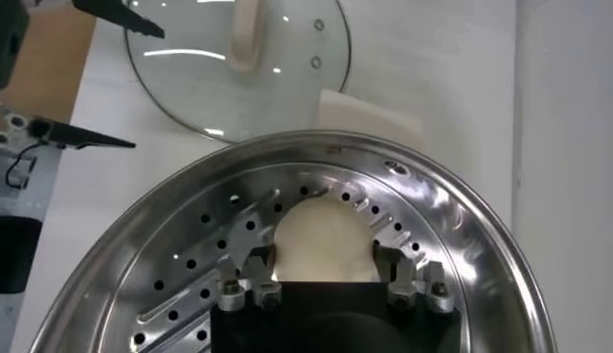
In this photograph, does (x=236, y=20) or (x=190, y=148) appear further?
(x=190, y=148)

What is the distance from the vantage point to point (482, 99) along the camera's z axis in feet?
1.57

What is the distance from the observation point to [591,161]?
400 mm

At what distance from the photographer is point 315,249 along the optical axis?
8.91 inches

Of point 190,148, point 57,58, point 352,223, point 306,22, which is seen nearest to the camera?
point 352,223

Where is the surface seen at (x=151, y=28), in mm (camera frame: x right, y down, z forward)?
(-124, -117, 243)

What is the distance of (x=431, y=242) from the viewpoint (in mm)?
246

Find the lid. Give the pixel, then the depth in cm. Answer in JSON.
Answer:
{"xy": [192, 66], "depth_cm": 38.8}

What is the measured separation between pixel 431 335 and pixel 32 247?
0.94 metres

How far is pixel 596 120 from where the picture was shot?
1.300 feet

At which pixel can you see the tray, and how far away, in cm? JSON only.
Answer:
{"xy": [192, 277], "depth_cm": 22.5}

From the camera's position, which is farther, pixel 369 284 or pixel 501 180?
pixel 501 180

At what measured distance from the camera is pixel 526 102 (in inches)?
19.08

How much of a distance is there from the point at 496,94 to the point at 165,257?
0.51m

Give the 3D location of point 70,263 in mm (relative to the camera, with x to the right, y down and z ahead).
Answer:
(-259, 92, 336)

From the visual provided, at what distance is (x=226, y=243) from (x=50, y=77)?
3.719 ft

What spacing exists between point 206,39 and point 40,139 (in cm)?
25.0

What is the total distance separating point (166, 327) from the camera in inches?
8.46

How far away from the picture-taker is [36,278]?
1.075 ft
